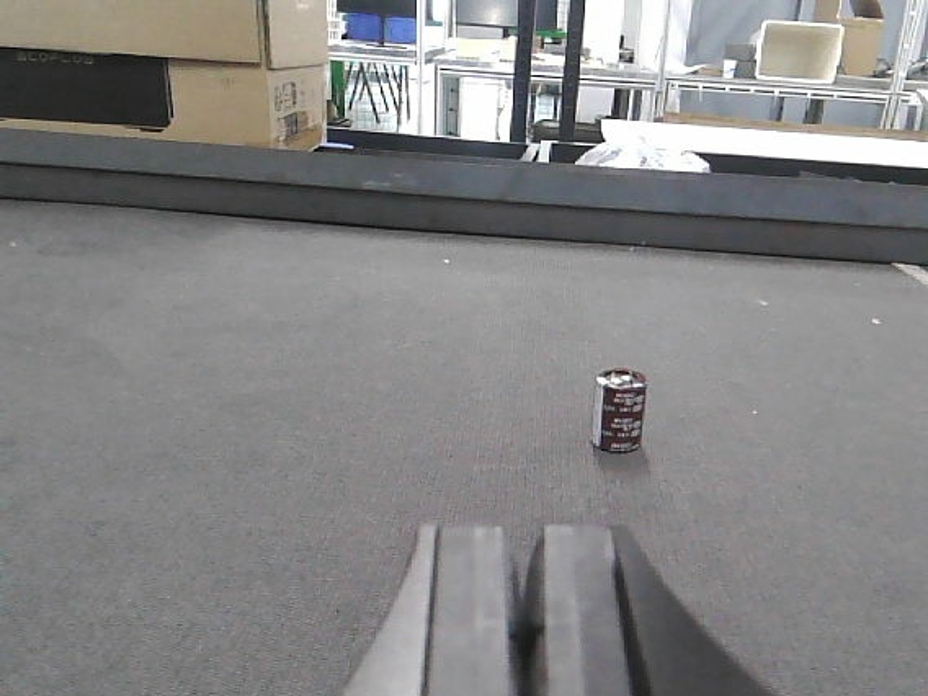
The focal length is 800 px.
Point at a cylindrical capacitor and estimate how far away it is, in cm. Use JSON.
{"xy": [620, 410], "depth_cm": 45.6}
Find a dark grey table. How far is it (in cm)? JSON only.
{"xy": [247, 410], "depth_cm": 49.0}
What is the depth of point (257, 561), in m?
0.360
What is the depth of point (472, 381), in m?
0.545
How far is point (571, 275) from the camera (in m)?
0.778
